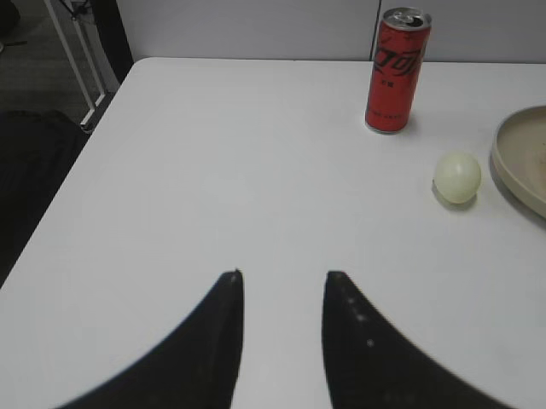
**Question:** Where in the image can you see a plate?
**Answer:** [520, 166]

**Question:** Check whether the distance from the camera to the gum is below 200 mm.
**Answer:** This photo doesn't show any gum.

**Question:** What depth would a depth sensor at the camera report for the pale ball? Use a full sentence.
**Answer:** The pale ball is at a depth of 404 mm.

